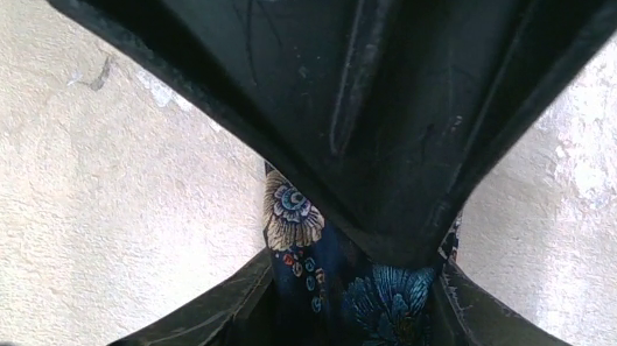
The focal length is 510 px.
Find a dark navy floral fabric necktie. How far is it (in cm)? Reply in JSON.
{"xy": [351, 324], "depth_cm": 10.7}
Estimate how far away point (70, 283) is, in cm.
16.1
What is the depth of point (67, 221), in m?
0.159
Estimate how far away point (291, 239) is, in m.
0.110
